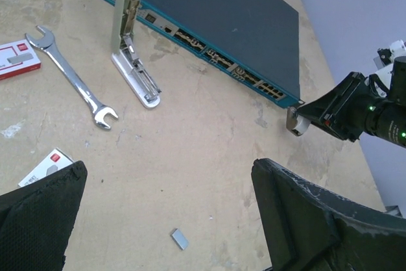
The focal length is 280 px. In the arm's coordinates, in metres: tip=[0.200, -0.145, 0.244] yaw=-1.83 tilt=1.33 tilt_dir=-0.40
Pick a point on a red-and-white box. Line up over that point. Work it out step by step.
Red-and-white box: pixel (4, 60)
Spot straight below the gripper: (80, 214)
Offset right in the picture ≈ -0.122 m
Offset up in the picture ≈ 0.165 m
Picture right, in the arm's axes = (cos(yaw), sin(yaw)) = (cos(-1.83), sin(-1.83)) = (-0.256, -0.967)
Picture up, in the arm's axes = (-sin(yaw), cos(yaw)) = (0.967, -0.256)
Move = offset right × picture right + offset up × picture up = -0.122 × (-0.256, -0.967) + 0.165 × (0.967, -0.256) = (0.191, 0.076) m
Goal = tip + move = (0.200, -0.145) + (0.191, 0.076) = (0.391, -0.069) m
Length of the move = √(0.191² + 0.076²) = 0.206 m
Lined up to begin with (within 0.02 m)? 0.206 ≥ 0.02, so no
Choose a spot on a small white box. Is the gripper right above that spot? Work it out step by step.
Small white box: pixel (45, 167)
Spot straight below the gripper: (80, 214)
Offset right in the picture ≈ -0.049 m
Offset up in the picture ≈ 0.046 m
Picture right, in the arm's axes = (cos(yaw), sin(yaw)) = (cos(-1.83), sin(-1.83)) = (-0.256, -0.967)
Picture up, in the arm's axes = (-sin(yaw), cos(yaw)) = (0.967, -0.256)
Move = offset right × picture right + offset up × picture up = -0.049 × (-0.256, -0.967) + 0.046 × (0.967, -0.256) = (0.057, 0.036) m
Goal = tip + move = (0.200, -0.145) + (0.057, 0.036) = (0.257, -0.109) m
Length of the move = √(0.057² + 0.036²) = 0.067 m
Lined up (within 0.02 m)? 0.067 ≥ 0.02, so no
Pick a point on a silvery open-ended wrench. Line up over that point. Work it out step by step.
Silvery open-ended wrench: pixel (71, 76)
Spot straight below the gripper: (80, 214)
Offset right in the picture ≈ -0.044 m
Offset up in the picture ≈ 0.177 m
Picture right, in the arm's axes = (cos(yaw), sin(yaw)) = (cos(-1.83), sin(-1.83)) = (-0.256, -0.967)
Picture up, in the arm's axes = (-sin(yaw), cos(yaw)) = (0.967, -0.256)
Move = offset right × picture right + offset up × picture up = -0.044 × (-0.256, -0.967) + 0.177 × (0.967, -0.256) = (0.182, -0.003) m
Goal = tip + move = (0.200, -0.145) + (0.182, -0.003) = (0.382, -0.148) m
Length of the move = √(0.182² + (-0.003)²) = 0.182 m
Lined up to begin with (within 0.02 m)? 0.182 ≥ 0.02, so no
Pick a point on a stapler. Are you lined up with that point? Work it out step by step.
Stapler: pixel (131, 56)
Spot straight below the gripper: (80, 214)
Offset right in the picture ≈ 0.027 m
Offset up in the picture ≈ 0.219 m
Picture right, in the arm's axes = (cos(yaw), sin(yaw)) = (cos(-1.83), sin(-1.83)) = (-0.256, -0.967)
Picture up, in the arm's axes = (-sin(yaw), cos(yaw)) = (0.967, -0.256)
Move = offset right × picture right + offset up × picture up = 0.027 × (-0.256, -0.967) + 0.219 × (0.967, -0.256) = (0.205, -0.082) m
Goal = tip + move = (0.200, -0.145) + (0.205, -0.082) = (0.405, -0.227) m
Length of the move = √(0.205² + (-0.082)²) = 0.221 m
Lined up (within 0.02 m)? 0.221 ≥ 0.02, so no
